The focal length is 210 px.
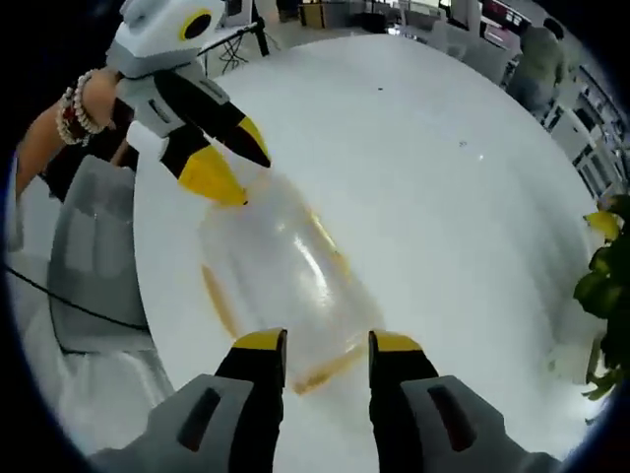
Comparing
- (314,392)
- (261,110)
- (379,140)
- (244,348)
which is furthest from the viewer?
(261,110)

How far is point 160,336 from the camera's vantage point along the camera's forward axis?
0.20m

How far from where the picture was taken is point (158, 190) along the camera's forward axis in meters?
0.30

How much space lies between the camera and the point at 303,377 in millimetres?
185

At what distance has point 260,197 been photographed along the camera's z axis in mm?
268

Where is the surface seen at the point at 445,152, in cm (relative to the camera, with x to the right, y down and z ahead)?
(20.1, -14.4, 27.8)

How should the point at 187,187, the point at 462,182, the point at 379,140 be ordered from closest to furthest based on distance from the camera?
the point at 187,187, the point at 462,182, the point at 379,140

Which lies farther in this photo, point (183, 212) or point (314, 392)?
point (183, 212)

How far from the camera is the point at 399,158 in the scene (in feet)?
0.91

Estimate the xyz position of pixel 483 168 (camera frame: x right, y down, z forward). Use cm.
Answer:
(27.7, -12.4, 26.4)

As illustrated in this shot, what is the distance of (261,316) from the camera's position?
0.696ft

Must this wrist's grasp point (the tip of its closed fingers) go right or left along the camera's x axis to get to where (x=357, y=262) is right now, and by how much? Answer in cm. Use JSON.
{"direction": "right", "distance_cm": 2.7}

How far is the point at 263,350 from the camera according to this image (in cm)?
8.1

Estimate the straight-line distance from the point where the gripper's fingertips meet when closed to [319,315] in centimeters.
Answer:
8.6

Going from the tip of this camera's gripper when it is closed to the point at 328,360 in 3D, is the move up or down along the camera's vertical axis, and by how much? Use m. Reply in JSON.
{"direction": "down", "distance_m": 0.070}

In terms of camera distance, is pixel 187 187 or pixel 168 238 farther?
pixel 168 238

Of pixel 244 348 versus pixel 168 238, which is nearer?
pixel 244 348

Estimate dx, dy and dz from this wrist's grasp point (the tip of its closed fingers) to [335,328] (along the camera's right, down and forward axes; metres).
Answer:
(0.002, 0.037, 0.075)

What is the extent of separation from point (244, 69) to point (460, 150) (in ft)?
2.20

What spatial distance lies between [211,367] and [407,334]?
23.1cm

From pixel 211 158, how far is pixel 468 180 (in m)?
0.33

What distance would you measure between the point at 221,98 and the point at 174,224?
0.740ft

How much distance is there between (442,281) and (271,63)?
28.54 inches

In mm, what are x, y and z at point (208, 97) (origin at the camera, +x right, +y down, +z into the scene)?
(-90, -112, 117)

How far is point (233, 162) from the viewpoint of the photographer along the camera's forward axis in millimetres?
299

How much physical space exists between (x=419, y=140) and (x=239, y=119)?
11.05 inches

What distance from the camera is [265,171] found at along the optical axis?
284 mm
